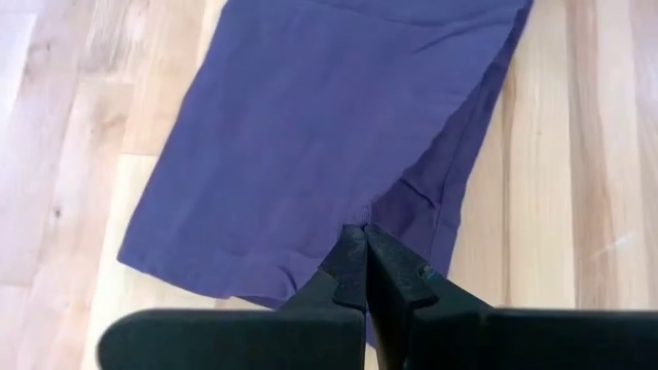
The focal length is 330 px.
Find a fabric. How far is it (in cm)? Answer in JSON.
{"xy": [289, 160], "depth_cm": 23.6}
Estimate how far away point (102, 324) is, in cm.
23.3
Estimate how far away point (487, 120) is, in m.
0.243
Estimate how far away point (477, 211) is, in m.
0.236
